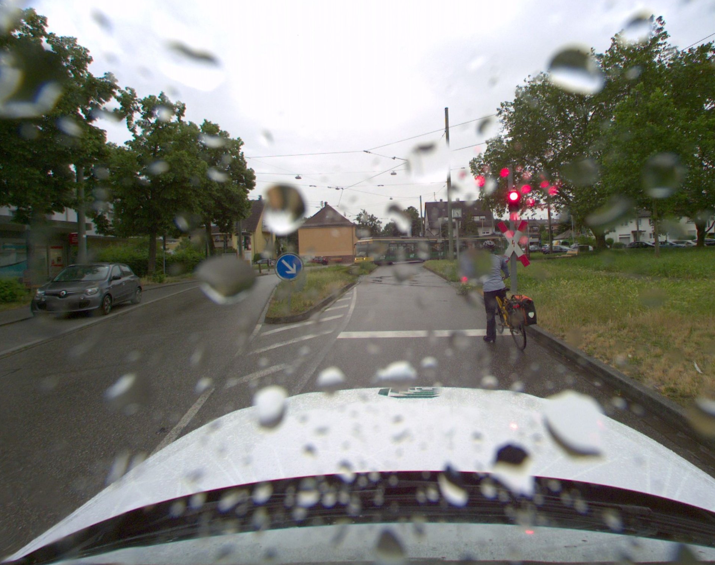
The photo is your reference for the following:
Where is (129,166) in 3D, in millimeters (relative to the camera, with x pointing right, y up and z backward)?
(-12434, 6465, -21649)

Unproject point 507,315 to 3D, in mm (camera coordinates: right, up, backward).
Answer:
(2347, -503, -5476)

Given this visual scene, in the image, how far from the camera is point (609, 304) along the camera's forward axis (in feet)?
19.7

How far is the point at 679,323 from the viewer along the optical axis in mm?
5417

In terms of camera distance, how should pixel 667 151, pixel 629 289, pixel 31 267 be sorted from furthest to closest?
1. pixel 31 267
2. pixel 667 151
3. pixel 629 289

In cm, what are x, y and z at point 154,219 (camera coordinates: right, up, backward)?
(-1178, 383, -2318)

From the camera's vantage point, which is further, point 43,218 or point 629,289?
point 43,218

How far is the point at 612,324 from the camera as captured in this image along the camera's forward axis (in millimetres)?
5723

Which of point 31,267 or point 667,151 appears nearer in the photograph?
point 667,151

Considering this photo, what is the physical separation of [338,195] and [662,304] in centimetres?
713

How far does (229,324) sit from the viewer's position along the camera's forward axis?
29.1ft

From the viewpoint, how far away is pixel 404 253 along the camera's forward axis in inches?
1766

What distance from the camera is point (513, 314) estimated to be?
223 inches

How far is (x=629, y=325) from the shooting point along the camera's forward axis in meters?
5.58

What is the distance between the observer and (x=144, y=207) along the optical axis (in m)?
23.0

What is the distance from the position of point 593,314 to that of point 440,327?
2.79m

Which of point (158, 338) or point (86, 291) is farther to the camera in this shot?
point (86, 291)

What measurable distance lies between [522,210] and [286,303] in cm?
3249

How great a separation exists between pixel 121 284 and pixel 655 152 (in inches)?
917

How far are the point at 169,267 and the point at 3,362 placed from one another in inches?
1118

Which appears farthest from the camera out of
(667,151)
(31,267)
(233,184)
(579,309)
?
(233,184)

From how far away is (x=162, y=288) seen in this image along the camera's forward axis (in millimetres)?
21652

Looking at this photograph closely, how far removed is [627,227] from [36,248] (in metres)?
83.4
